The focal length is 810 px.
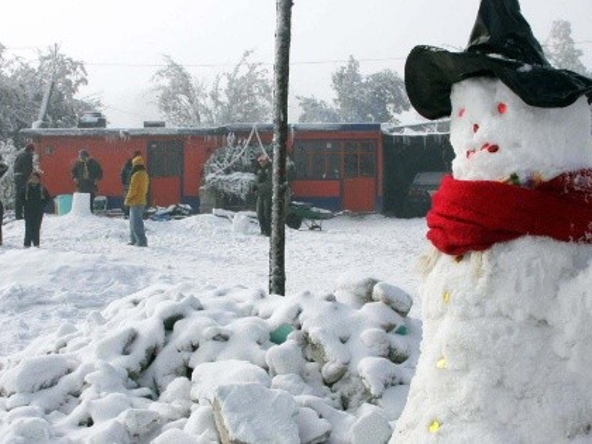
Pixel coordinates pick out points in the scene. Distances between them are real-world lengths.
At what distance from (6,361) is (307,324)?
235cm

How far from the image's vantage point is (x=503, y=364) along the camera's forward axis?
2.15 m

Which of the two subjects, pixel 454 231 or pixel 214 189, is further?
pixel 214 189

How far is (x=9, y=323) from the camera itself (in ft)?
25.9

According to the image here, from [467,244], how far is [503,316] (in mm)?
213

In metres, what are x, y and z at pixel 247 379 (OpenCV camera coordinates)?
(-0.28, 0.90, 4.63)

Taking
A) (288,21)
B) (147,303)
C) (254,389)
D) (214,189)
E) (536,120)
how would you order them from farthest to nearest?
(214,189) > (288,21) > (147,303) > (254,389) > (536,120)

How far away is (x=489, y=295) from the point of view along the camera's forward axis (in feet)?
7.18

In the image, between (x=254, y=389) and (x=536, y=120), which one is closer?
(x=536, y=120)

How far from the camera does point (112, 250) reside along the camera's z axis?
44.0 ft

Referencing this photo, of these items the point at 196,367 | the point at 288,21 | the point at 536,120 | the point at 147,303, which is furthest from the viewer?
the point at 288,21

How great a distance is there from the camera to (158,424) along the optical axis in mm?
4418

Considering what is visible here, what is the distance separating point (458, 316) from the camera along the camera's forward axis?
223 centimetres

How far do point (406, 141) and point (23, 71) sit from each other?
60.5 feet

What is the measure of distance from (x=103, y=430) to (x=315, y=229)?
48.1 feet

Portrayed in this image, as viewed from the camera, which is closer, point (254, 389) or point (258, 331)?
point (254, 389)

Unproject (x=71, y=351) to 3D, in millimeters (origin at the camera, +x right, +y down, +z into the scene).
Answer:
(-1575, 909, 5613)

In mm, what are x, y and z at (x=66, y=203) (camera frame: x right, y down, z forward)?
(-6095, -488, 21322)

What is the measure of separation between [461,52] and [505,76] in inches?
7.6

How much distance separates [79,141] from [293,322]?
20432 millimetres

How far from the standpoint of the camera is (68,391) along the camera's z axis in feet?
16.2

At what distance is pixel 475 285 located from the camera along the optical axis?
221 cm

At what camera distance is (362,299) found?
585 centimetres
